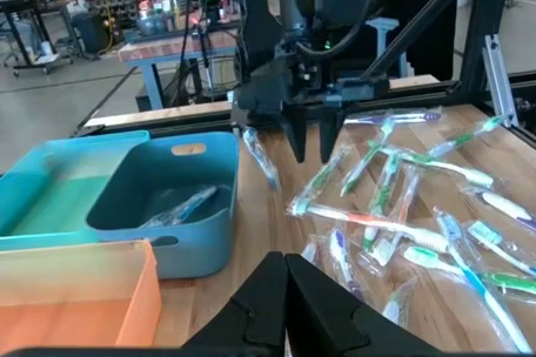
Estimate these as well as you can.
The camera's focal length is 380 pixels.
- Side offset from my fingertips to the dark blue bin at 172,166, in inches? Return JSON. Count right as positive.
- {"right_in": -4.7}
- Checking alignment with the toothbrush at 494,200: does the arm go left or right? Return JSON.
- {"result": "right"}
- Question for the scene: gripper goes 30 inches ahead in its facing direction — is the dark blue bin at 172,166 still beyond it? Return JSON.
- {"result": false}
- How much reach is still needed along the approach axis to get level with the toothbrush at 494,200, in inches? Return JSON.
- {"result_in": 12.1}
